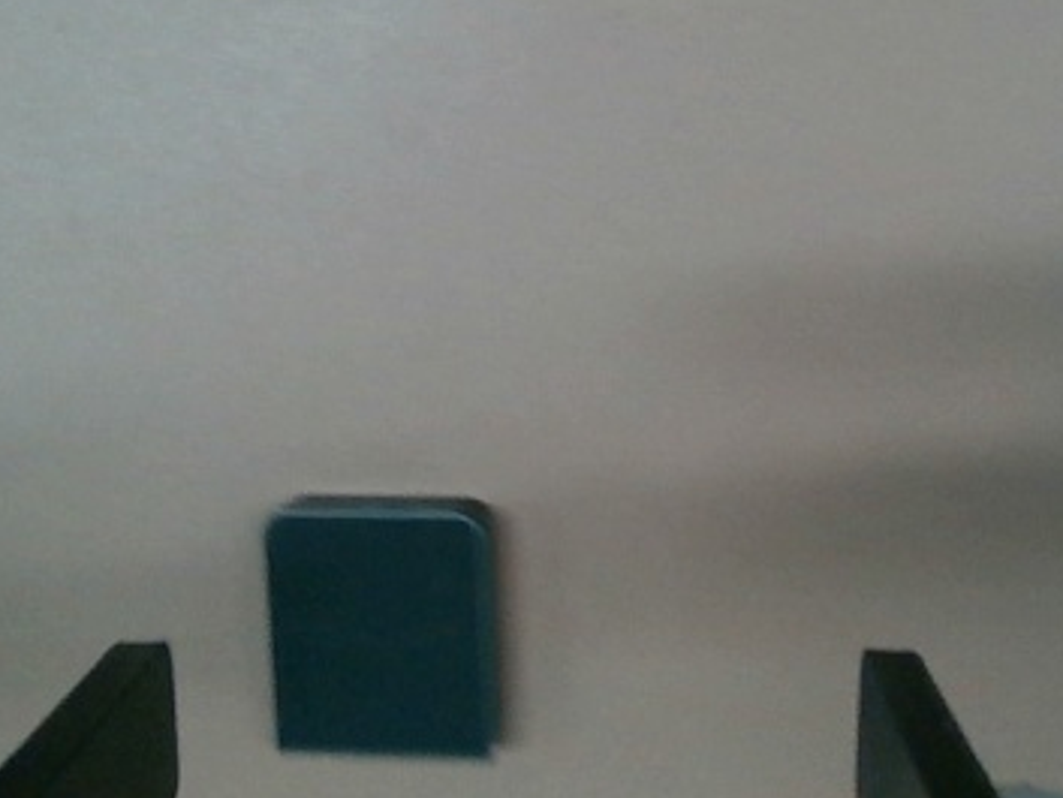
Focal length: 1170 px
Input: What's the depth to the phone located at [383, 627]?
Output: Roughly 0.369 m from the viewpoint.
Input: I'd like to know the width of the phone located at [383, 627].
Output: The phone located at [383, 627]: about 0.074 m.
